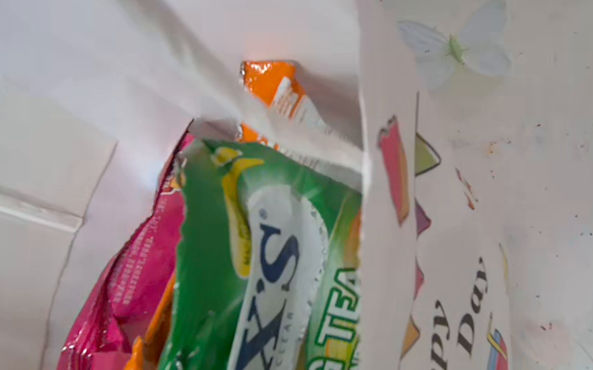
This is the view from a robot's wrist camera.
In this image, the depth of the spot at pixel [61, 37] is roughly 18.0 centimeters.
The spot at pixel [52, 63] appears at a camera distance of 19.0 centimeters.
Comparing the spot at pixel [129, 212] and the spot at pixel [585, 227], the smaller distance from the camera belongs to the spot at pixel [129, 212].
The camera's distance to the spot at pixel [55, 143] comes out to 21.2 centimeters.
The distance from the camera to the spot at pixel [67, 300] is 21.4 centimeters.
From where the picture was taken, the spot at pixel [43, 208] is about 21.7 centimeters away.
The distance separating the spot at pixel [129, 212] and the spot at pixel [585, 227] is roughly 30.4 centimeters.
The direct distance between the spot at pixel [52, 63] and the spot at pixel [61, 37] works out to 1.5 centimeters.
